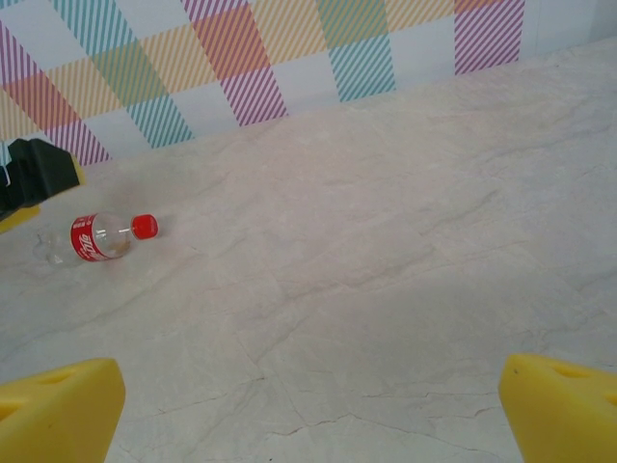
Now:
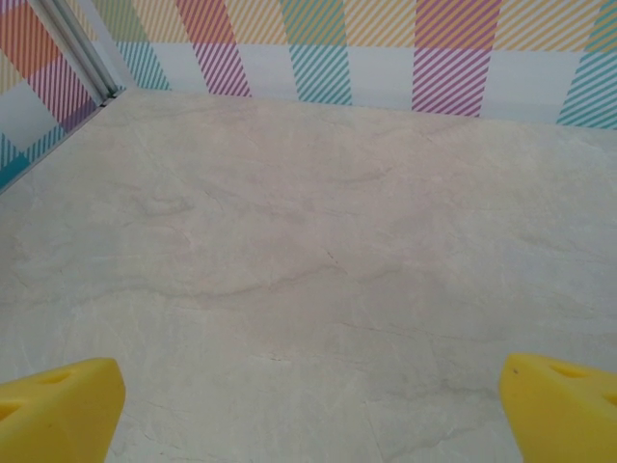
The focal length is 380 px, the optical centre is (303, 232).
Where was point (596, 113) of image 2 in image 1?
[360, 87]
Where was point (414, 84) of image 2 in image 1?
[232, 106]
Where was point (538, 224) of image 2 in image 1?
[334, 171]
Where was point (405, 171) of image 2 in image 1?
[239, 170]
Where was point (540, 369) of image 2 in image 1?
on the gripper
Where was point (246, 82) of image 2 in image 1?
[103, 148]
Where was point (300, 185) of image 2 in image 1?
[162, 209]
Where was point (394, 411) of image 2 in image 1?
[256, 329]
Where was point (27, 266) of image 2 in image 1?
out of view
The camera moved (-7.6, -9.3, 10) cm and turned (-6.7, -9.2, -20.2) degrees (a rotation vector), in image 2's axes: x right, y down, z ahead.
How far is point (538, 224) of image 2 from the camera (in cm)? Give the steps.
Match in image 1: (334, 171)
Lens distortion: small
With the camera's turn undone = (334, 171) rotated by (6.7, 9.2, 20.2) degrees = (426, 149)
Parallax in x = 426 - 538 = -112 px
Pixels from centre = 426 - 303 = 123 px
Depth = (focal length * move right - pixels from centre * move ahead) / parallax = (380 * (-7.6) - 123 * 10) / (-112) = (-2888 - 1230) / (-112) = -4118 / (-112) = 36.8 cm
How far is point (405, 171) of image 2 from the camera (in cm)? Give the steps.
Match in image 1: (239, 170)
Lens distortion: small
With the camera's turn undone = (239, 170) rotated by (6.7, 9.2, 20.2) degrees = (332, 117)
Parallax in x = 332 - 405 = -73 px
Pixels from centre = 332 - 303 = 29 px
Depth = (focal length * move right - pixels from centre * move ahead) / parallax = (380 * (-7.6) - 29 * 10) / (-73) = (-2888 - 290) / (-73) = -3178 / (-73) = 43.5 cm
